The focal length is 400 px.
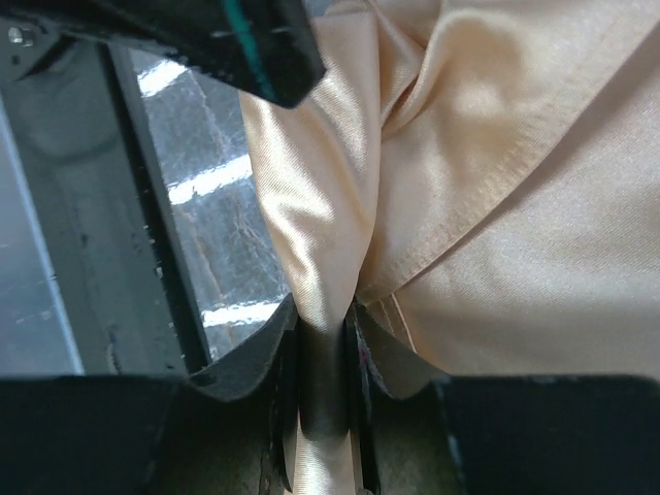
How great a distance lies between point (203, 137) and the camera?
0.18 metres

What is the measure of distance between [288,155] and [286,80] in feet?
0.12

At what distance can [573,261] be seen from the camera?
11.3 centimetres

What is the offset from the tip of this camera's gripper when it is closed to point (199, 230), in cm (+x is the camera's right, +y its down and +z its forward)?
(-6.0, -2.9, 4.5)

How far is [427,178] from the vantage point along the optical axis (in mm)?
127

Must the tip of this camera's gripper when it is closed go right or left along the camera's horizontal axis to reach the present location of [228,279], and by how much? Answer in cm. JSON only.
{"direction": "left", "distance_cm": 4.5}

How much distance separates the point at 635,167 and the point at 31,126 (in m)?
0.31

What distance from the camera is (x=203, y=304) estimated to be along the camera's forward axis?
0.667 ft

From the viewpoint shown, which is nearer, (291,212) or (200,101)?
(291,212)

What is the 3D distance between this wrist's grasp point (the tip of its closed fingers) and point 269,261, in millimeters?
37

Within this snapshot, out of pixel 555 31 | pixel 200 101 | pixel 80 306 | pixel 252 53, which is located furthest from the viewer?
pixel 80 306

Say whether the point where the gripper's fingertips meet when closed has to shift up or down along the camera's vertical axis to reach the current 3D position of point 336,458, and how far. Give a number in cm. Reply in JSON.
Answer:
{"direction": "down", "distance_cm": 4.2}

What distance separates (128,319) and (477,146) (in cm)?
21.5

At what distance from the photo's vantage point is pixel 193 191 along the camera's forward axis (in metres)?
0.19

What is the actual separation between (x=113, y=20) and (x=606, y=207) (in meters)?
0.12

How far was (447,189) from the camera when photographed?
0.12m

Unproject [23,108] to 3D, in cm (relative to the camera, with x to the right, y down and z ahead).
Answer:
(-19.3, -8.8, 25.2)

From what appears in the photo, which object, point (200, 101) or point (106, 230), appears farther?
point (106, 230)

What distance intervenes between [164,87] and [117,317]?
0.460 feet

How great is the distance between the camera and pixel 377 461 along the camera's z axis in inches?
3.10

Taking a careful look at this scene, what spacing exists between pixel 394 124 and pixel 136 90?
0.472ft

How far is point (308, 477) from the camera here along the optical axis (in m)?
0.12

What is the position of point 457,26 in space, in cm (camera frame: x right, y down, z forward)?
(3.5, -6.0, 10.8)

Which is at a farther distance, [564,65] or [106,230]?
[106,230]

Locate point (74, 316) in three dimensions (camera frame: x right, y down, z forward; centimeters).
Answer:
(-17.1, 4.6, 27.0)

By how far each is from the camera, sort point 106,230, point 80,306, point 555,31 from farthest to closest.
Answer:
point 80,306, point 106,230, point 555,31

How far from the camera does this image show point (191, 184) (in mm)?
191
